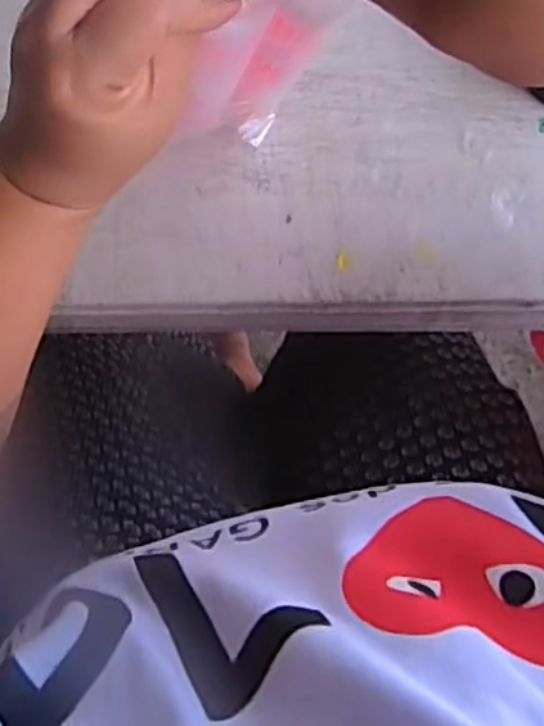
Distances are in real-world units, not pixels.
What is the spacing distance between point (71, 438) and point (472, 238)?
30.2 centimetres

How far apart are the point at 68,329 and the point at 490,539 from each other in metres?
0.247

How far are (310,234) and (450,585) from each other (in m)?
0.210

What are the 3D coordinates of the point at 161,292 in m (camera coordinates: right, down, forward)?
(-0.060, -0.039, 0.404)

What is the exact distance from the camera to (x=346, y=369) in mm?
611

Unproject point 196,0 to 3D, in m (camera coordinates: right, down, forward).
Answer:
(-0.023, -0.116, 0.221)

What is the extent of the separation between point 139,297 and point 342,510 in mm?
164

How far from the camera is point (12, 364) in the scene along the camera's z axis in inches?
11.85

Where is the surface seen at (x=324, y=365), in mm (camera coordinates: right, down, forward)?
(40, -3, 629)

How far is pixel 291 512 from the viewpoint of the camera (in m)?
0.318

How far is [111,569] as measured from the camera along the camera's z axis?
283 mm

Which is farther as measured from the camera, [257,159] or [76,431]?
[76,431]

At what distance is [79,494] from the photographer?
0.520 metres

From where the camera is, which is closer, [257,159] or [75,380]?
[257,159]

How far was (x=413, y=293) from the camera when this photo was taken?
0.417 meters

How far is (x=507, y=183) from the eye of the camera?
0.432m

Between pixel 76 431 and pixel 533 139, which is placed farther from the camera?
pixel 76 431

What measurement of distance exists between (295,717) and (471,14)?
0.198 meters

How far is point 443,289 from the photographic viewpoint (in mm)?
418

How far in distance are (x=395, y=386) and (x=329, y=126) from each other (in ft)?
0.705

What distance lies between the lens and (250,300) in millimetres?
410
